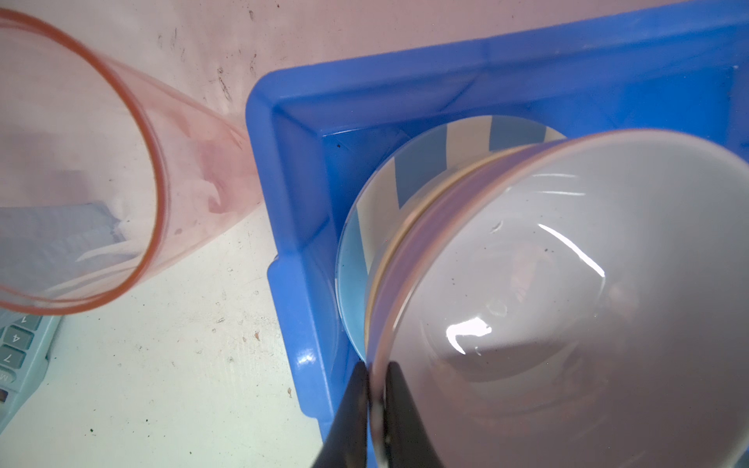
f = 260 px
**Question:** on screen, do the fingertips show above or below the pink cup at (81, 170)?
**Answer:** below

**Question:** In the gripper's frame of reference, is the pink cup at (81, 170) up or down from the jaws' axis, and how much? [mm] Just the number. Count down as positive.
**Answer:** -34

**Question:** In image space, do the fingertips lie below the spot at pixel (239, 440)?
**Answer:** no

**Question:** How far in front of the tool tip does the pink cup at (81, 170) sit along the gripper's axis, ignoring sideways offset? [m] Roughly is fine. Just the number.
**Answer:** 0.15

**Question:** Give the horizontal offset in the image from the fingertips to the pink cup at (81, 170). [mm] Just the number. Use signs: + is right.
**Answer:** -231

